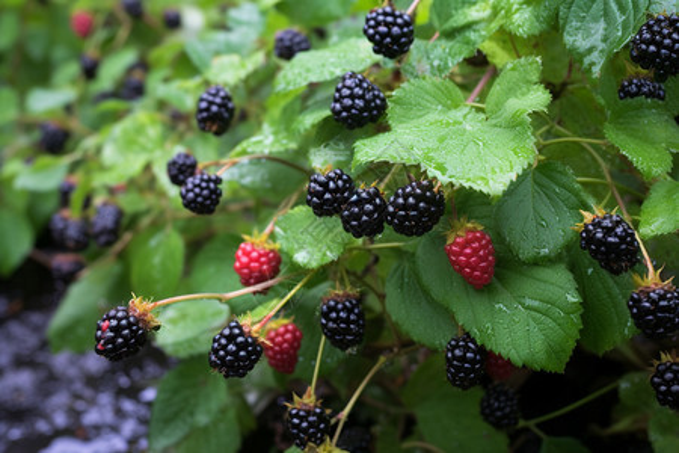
How broad is the blackberry located at [610, 242]?

1.8 centimeters

How broad is the ripe black berry located at [415, 209]?

2.3 centimeters

How broad is the red raspberry located at [473, 255]?

1.7 centimeters

how long the blackberry located at [610, 242] in real life

2.5 centimeters

